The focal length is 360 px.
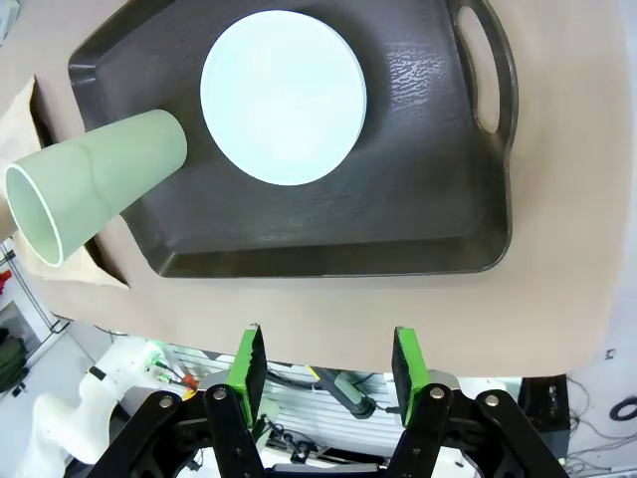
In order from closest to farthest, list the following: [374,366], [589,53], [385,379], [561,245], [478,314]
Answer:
1. [589,53]
2. [561,245]
3. [478,314]
4. [374,366]
5. [385,379]

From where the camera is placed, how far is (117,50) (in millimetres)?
305

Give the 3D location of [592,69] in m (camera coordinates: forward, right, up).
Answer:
(0.163, 0.186, 0.118)

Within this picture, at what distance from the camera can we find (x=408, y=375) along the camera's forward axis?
11.4cm

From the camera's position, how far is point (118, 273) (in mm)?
576

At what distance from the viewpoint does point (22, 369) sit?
8.730 feet

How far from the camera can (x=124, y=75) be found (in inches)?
12.83

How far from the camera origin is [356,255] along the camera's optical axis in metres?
0.33

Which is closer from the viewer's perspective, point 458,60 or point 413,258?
point 458,60

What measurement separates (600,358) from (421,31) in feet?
5.79

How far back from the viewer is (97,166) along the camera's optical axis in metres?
0.24

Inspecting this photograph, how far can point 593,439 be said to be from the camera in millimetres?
1490

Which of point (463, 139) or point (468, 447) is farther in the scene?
point (463, 139)

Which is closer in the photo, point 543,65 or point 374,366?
point 543,65

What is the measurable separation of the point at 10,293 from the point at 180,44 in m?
3.76

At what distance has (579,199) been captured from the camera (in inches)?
8.43

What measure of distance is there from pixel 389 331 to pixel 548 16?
323 millimetres

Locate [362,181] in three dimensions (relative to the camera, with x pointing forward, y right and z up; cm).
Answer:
(28.9, 4.3, 5.5)

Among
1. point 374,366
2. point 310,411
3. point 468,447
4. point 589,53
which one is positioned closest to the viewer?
point 468,447

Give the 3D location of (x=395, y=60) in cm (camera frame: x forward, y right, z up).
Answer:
(22.3, 6.0, 13.1)

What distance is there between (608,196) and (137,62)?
17.29 inches

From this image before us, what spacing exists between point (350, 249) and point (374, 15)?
20.0cm

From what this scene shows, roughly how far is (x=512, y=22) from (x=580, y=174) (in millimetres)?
117
